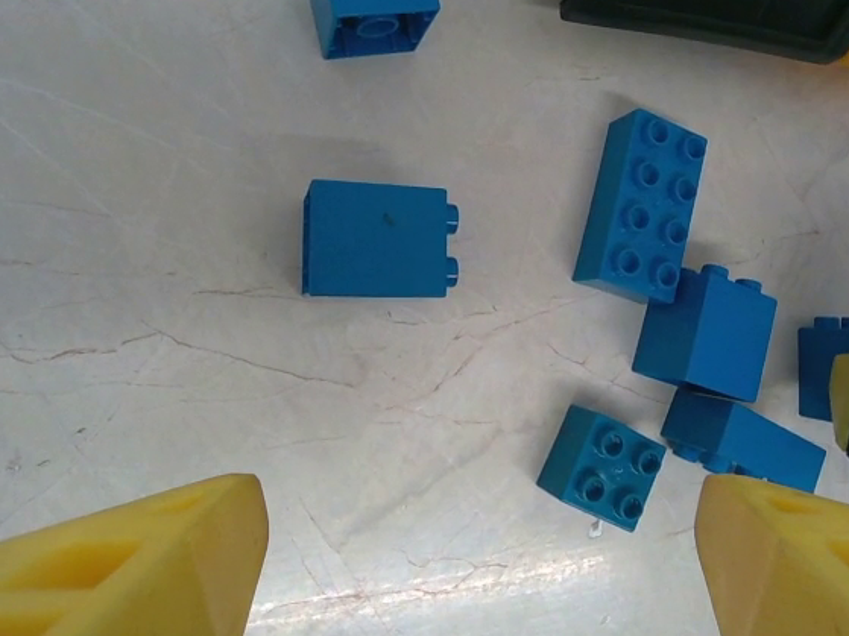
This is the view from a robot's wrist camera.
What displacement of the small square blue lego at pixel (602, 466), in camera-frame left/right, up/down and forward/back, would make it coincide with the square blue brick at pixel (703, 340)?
3.5 centimeters to the right / 4.2 centimeters up / 0.1 centimeters forward
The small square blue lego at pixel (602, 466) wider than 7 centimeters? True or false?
false
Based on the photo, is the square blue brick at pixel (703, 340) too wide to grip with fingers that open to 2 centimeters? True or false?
true
